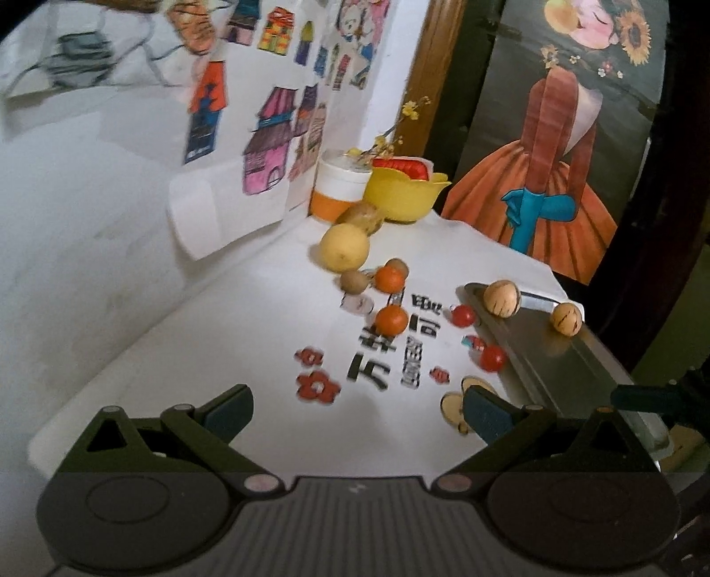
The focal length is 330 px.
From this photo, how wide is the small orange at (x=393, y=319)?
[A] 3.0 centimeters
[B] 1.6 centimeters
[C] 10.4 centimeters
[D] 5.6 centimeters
A
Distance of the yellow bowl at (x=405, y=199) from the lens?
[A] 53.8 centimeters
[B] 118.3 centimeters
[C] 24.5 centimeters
A
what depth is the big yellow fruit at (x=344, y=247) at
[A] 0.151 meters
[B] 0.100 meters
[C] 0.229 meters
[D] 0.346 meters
D
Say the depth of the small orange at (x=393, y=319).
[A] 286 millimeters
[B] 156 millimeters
A
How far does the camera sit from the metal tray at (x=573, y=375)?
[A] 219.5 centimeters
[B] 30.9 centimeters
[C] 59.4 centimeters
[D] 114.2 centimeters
B
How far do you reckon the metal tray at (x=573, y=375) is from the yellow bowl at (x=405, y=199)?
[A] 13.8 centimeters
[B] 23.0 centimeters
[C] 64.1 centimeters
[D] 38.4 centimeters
D
